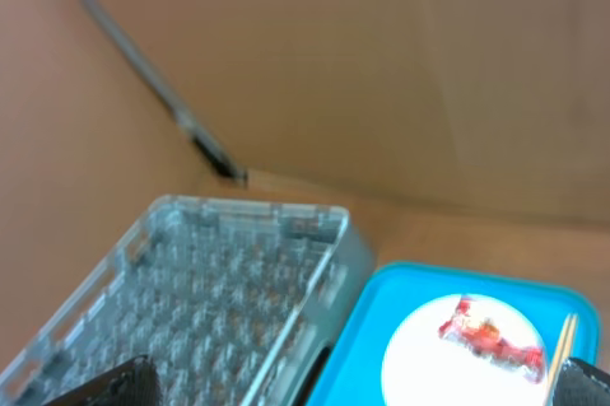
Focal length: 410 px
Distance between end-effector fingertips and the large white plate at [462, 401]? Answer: It's 42.0 centimetres.
